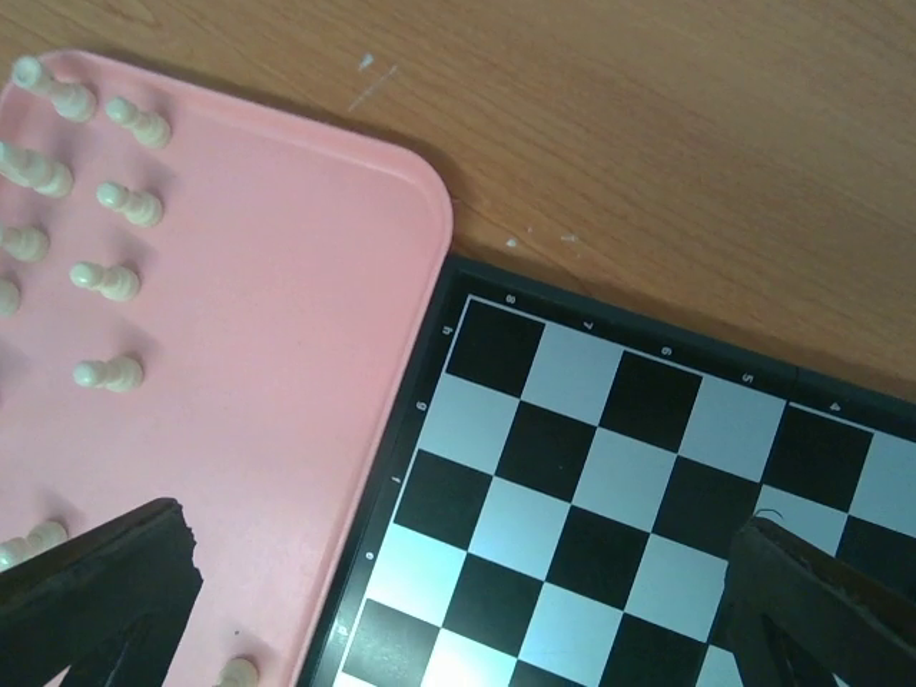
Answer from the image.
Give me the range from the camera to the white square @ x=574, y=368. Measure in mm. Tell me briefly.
The z-distance from the camera to the white square @ x=574, y=368 is 219mm.

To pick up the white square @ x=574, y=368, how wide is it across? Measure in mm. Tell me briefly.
In reality, the white square @ x=574, y=368 is 30mm wide.

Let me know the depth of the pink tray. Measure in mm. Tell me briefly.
The pink tray lies at roughly 248mm from the camera.

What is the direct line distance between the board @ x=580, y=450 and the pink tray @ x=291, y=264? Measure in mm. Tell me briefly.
The pink tray @ x=291, y=264 lies at a distance from the board @ x=580, y=450 of about 147mm.

